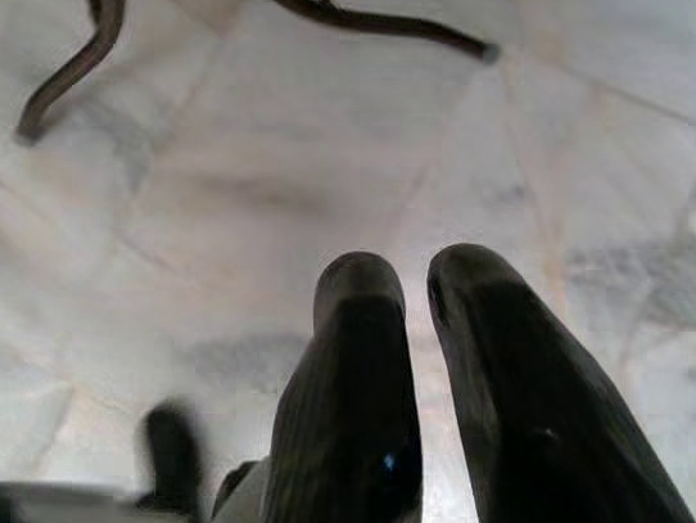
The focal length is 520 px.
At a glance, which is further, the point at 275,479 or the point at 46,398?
the point at 46,398

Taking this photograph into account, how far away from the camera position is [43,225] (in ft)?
2.286

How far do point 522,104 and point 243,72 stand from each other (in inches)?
14.63

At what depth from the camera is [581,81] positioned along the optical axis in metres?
0.672

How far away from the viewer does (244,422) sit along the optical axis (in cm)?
64.3

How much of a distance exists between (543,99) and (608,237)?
19.5 cm

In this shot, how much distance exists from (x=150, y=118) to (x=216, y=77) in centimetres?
10.4

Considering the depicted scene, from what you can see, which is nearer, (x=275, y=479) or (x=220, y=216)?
(x=275, y=479)

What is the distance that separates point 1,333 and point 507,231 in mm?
665

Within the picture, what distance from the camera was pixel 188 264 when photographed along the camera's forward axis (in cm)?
67.2

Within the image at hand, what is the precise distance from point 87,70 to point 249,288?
1.011 ft

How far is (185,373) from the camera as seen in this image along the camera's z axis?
0.656 metres

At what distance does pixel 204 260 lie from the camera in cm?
67.1

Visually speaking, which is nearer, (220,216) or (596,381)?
(596,381)

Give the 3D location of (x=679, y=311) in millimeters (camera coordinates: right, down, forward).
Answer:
(409, 62, 627)

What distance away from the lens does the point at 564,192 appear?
25.61 inches

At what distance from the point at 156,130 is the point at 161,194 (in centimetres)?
8.9

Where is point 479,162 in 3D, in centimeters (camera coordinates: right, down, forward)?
(16.9, -12.7, 66.1)

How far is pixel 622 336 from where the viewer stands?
0.628 metres

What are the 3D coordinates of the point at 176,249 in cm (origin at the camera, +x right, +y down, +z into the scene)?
(-22.1, -1.5, 67.6)

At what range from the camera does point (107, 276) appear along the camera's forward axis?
0.680m
